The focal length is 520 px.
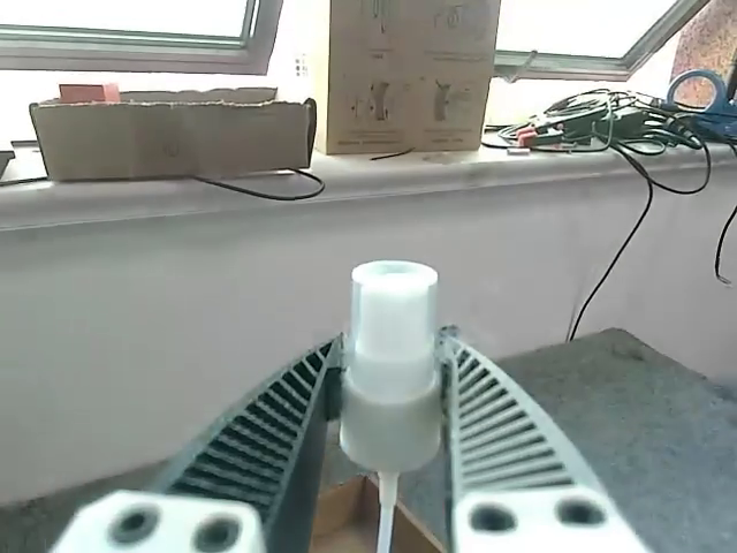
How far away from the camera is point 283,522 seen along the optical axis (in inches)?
3.35

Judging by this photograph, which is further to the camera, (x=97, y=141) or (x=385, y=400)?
(x=97, y=141)

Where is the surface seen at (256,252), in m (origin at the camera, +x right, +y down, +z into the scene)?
(-0.103, -0.019, 0.480)

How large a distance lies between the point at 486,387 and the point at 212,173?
1.172 ft

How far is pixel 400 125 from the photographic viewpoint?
55.8 centimetres

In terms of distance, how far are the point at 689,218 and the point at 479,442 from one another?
2.763 ft

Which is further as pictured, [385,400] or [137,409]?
[137,409]

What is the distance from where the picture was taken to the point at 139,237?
0.428 m

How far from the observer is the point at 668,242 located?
30.78 inches

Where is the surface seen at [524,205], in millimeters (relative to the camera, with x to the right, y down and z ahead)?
(187, -82, 623)

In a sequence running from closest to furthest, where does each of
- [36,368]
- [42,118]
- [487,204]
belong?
[42,118]
[36,368]
[487,204]

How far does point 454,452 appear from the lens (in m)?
0.092

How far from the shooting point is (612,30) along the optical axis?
1.141 meters

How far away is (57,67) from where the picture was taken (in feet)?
2.617

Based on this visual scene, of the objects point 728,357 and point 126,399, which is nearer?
point 126,399

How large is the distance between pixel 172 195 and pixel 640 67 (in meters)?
1.229

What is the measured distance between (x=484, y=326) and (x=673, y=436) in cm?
23.5

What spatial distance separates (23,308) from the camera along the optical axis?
0.402 m

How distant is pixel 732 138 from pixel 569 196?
0.320 metres

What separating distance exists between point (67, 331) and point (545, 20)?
1045 mm

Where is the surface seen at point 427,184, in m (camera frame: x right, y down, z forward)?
(0.062, -0.093, 0.542)

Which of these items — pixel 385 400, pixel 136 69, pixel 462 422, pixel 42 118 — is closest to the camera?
pixel 462 422

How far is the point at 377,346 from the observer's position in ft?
0.388
